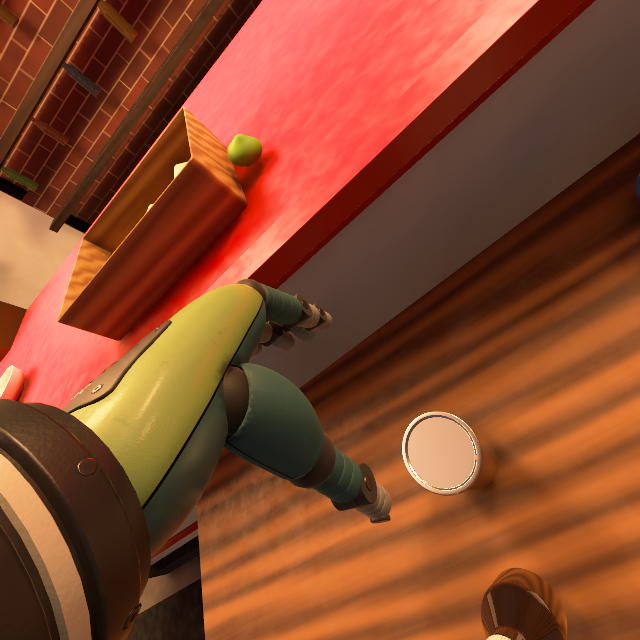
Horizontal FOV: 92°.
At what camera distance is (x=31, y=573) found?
1.77 inches

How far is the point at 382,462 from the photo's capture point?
51.9 centimetres

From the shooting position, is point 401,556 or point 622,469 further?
point 401,556

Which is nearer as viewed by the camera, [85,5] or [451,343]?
[451,343]

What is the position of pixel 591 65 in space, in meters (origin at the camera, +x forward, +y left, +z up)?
(0.492, -0.434, 0.406)

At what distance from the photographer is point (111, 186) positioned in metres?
2.38

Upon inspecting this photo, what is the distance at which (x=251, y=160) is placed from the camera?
0.58 metres

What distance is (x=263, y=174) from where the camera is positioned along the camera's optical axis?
0.59 metres

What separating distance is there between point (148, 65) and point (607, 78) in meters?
2.48

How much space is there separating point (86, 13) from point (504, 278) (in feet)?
7.78

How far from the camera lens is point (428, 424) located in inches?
14.83

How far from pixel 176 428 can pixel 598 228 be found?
2.026 feet

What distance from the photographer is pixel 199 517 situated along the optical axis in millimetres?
719

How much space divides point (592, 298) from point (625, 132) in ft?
1.49

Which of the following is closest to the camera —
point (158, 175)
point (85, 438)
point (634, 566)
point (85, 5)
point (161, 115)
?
point (85, 438)

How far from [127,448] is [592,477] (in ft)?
1.64

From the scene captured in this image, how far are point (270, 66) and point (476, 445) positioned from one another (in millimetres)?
988

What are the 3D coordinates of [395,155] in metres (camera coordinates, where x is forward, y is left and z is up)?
(0.384, -0.094, 0.205)

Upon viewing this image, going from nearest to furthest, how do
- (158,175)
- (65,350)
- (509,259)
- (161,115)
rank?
1. (509,259)
2. (158,175)
3. (65,350)
4. (161,115)

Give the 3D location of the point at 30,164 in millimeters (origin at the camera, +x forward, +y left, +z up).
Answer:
(2132, 2001, 1075)

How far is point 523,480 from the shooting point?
15.86 inches

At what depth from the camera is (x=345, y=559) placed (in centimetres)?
49.5

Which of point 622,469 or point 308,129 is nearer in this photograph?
point 622,469
